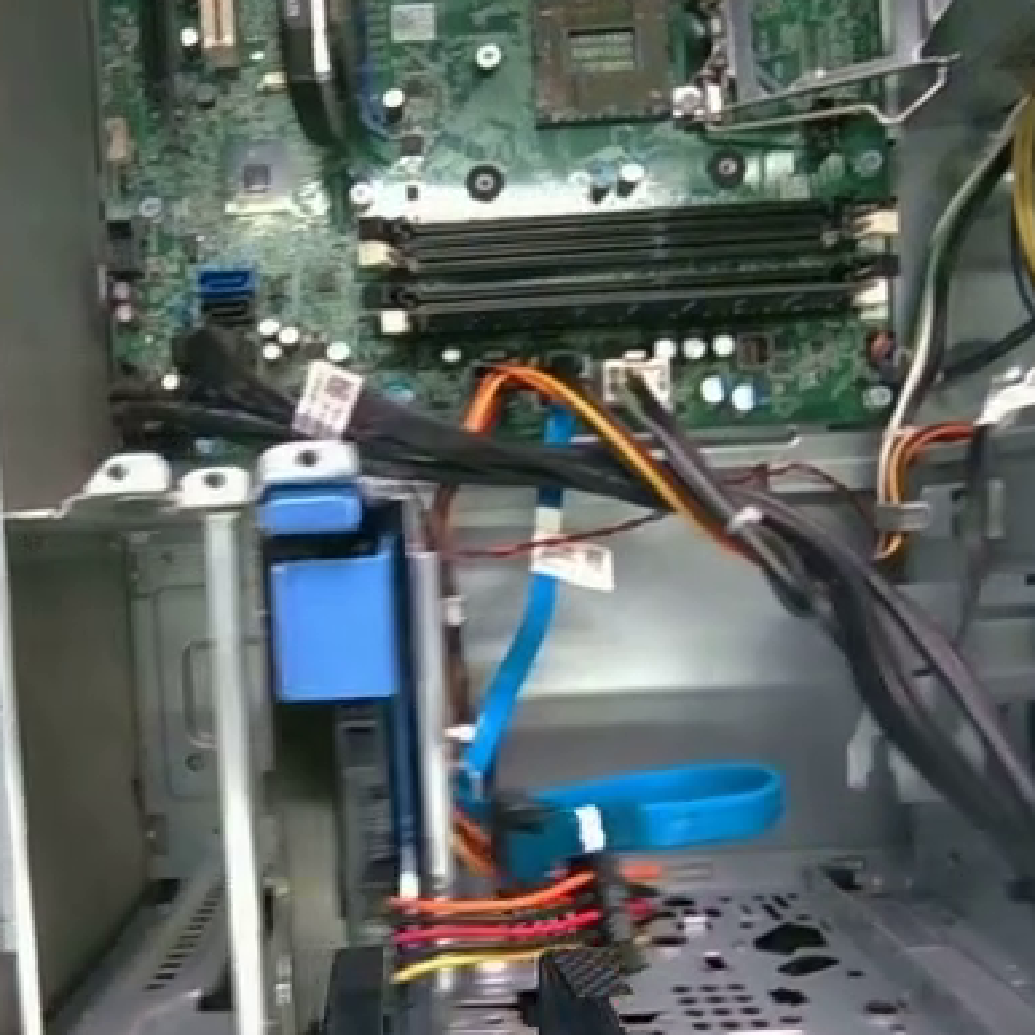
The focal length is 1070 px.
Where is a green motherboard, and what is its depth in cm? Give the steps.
Location: (516, 199)
Edges: (108, 179), (891, 179)
Span in pixels = 891 − 108 = 783 px
Actual span ≈ 24.5 cm
Distance from the camera = focal length × actual span ÷ span in pixels = 1070 × 24.5 ÷ 783 = 33.5 cm
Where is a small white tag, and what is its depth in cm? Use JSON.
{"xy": [331, 387], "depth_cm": 26.3}
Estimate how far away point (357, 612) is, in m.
0.20
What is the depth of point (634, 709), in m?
0.36
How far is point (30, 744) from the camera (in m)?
0.25
